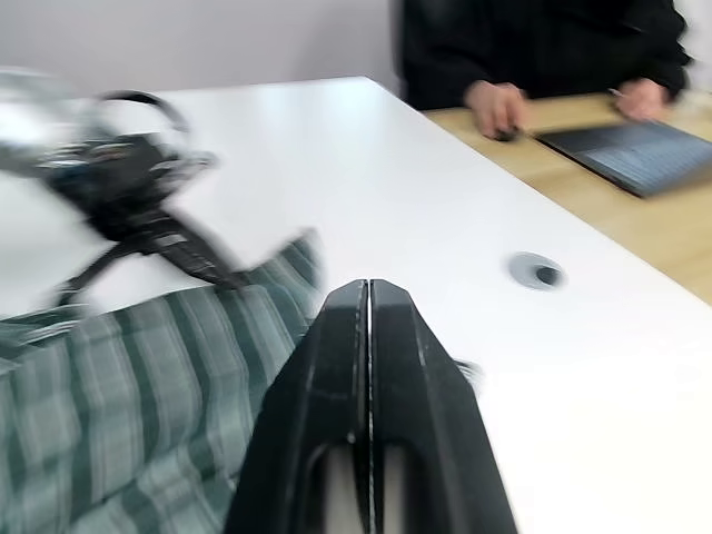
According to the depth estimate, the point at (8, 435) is 22 cm from the camera.
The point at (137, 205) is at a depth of 24 cm.
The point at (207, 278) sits 25 cm from the camera.
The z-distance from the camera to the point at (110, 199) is 23 cm.
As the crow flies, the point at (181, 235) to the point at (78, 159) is 8 cm.
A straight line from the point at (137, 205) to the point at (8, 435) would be 17 cm long.
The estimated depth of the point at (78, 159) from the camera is 22 cm.
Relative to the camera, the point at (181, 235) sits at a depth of 25 cm.
